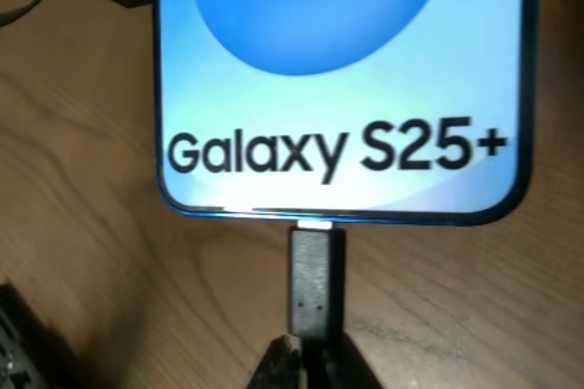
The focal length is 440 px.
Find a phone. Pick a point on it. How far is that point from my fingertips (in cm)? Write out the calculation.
Where the fingertips would meet: at (294, 373), depth ≈ 9.5 cm
Phone: at (346, 77), depth ≈ 7.3 cm
Forward = object depth − fingertip depth = 7.3 − 9.5 = -2.2 cm
Right of the fingertips ≈ 0.9 cm
Down from the fingertips ≈ -5.7 cm
Distance = √(forward² + right² + down²) = √((-2.2)² + 0.9² + (-5.7)²) = 6.2 cm
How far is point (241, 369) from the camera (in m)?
0.290
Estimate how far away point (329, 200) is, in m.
0.076
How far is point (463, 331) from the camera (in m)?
0.220
